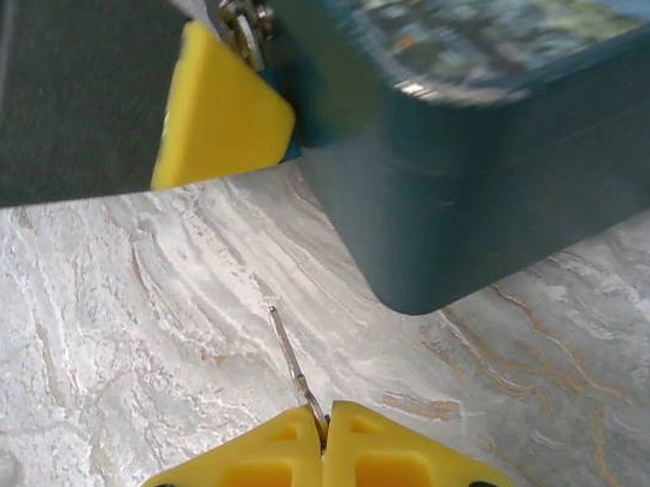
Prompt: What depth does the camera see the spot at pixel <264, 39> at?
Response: 12.6 centimetres

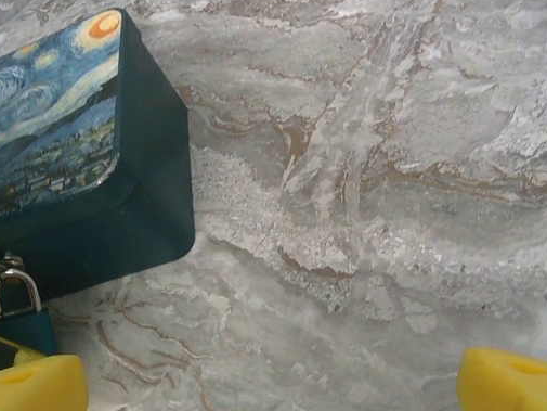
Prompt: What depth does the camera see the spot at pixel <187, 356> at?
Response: 19.6 centimetres

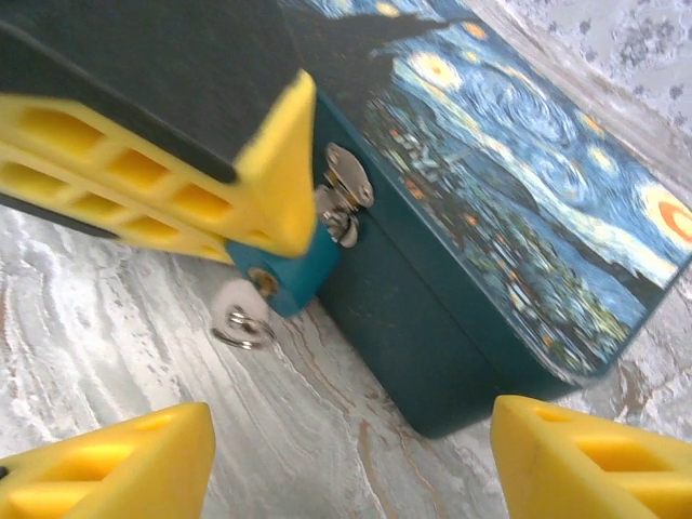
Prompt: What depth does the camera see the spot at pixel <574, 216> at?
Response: 13.1 centimetres

